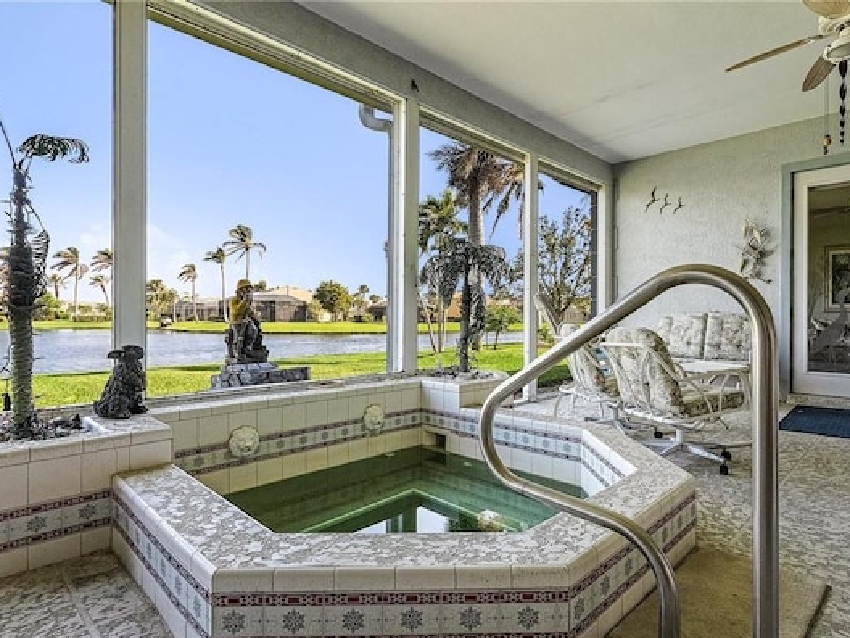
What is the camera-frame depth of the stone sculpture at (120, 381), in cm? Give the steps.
Opposite edges: (123, 345), (123, 419)
Physical size across the view ≈ 35.1 cm
Size in pixels = 419 - 345 = 74 px
Focal length ≈ 520 px
Distance from the camera = focal length * physical size / size in pixels = 520 * 35.1 / 74 = 246.6 cm
